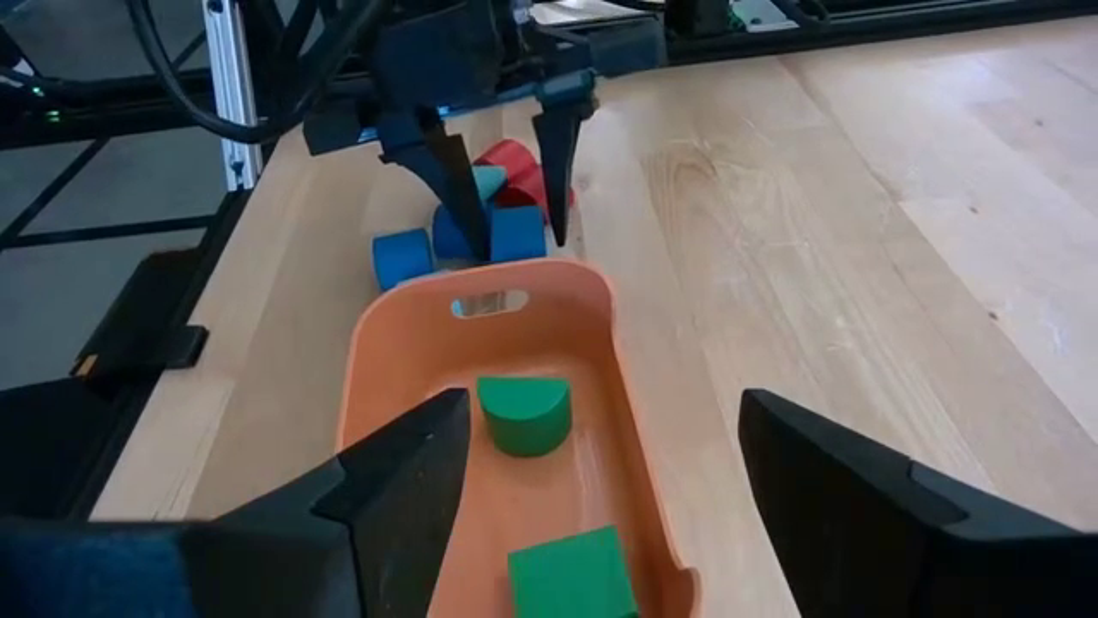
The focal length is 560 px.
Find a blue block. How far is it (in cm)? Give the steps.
Position in the image: (402, 263)
Edges: (375, 265), (429, 254)
Size in pixels = √((429 - 375)² + (265 - 254)²) = 55 px
True size ≈ 3.0 cm
Depth = focal length × true size / size in pixels = 560 × 3.0 / 55 = 30.5 cm
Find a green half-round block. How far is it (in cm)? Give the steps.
Position in the image: (524, 402)
Edges: (486, 416), (570, 416)
Size in pixels = 570 - 486 = 84 px
True size ≈ 3.5 cm
Depth = focal length × true size / size in pixels = 560 × 3.5 / 84 = 23.3 cm
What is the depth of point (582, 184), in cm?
36.8
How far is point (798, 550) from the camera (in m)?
0.085
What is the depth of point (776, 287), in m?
0.290
